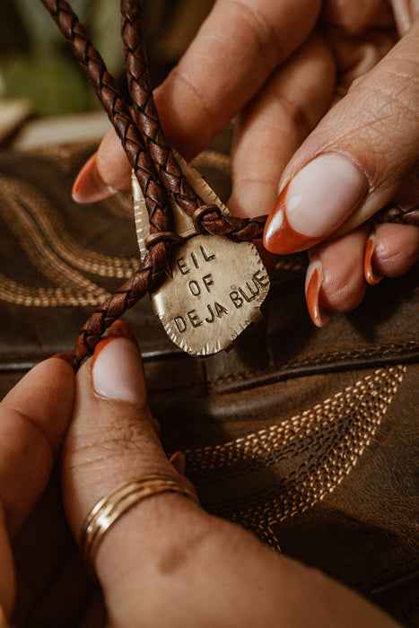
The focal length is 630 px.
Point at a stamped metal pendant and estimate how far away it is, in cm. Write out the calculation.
Position in the image: (205, 281)
Opposite edges: (179, 159), (224, 347)
Size in the image = sqrt((224 - 179)^2 + (347 - 159)^2) = 193 px
Real size: about 4.4 cm
Distance from the camera = focal length * real size / size in the image = 630 * 4.4 / 193 = 14.4 cm
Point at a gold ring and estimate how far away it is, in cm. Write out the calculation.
Position in the image: (121, 507)
Opposite edges: (80, 540), (170, 475)
Size in the image = sqrt((170 - 80)^2 + (540 - 475)^2) = 111 px
Real size: about 2.1 cm
Distance from the camera = focal length * real size / size in the image = 630 * 2.1 / 111 = 11.9 cm
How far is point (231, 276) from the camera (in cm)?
14.4
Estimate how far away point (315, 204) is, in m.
0.137
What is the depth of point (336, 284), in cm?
14.5
